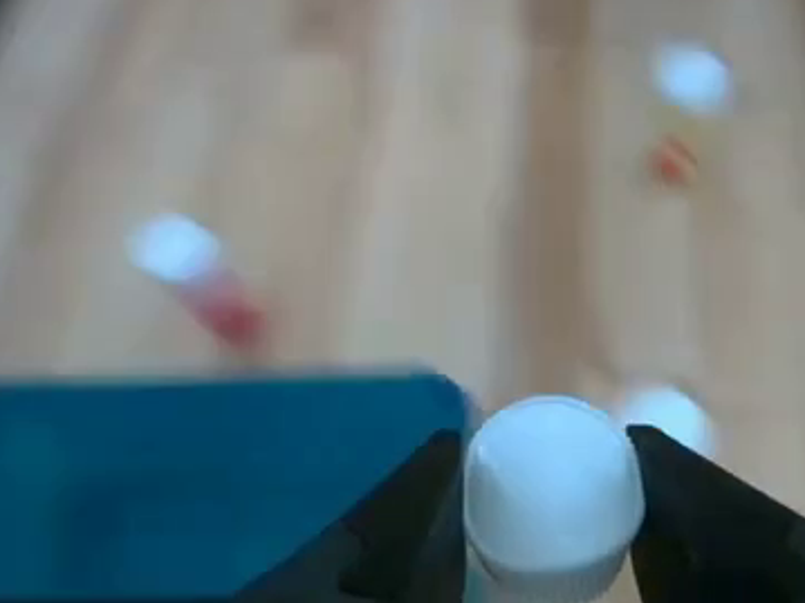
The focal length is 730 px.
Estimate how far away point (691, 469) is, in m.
0.089
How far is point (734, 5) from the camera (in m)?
0.395
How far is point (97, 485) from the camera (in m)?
0.295
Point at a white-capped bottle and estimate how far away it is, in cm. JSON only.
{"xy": [548, 496], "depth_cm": 9.4}
